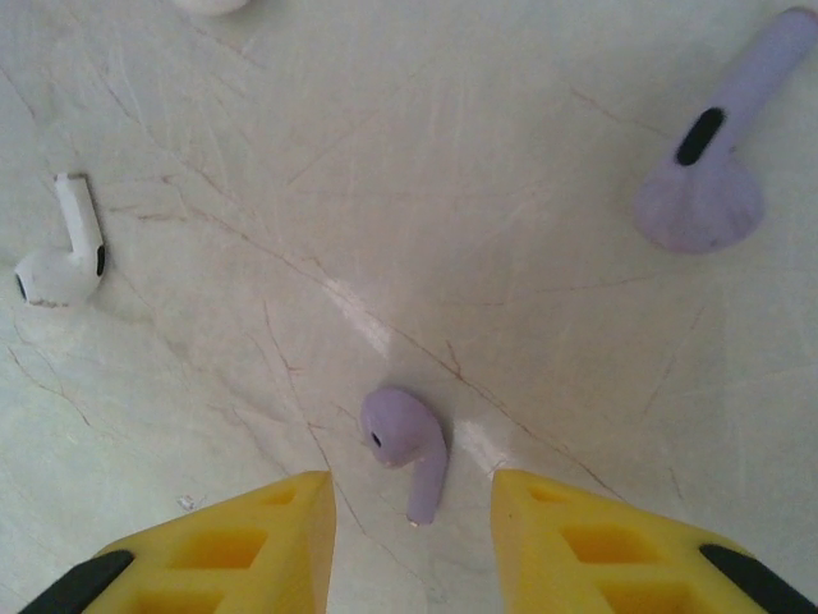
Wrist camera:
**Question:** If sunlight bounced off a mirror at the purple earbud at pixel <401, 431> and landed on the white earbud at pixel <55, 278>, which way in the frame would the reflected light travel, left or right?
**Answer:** left

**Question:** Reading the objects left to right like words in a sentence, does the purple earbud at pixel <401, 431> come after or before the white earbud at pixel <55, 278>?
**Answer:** after

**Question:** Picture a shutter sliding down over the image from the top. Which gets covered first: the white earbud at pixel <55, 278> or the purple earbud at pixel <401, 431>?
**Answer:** the white earbud

